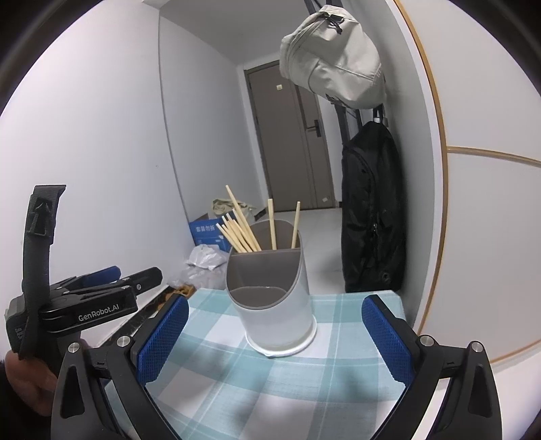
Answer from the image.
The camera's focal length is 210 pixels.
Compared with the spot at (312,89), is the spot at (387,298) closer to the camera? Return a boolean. True
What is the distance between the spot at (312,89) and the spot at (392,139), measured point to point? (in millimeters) 212
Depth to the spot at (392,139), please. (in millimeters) 372
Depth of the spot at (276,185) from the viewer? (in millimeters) 2684
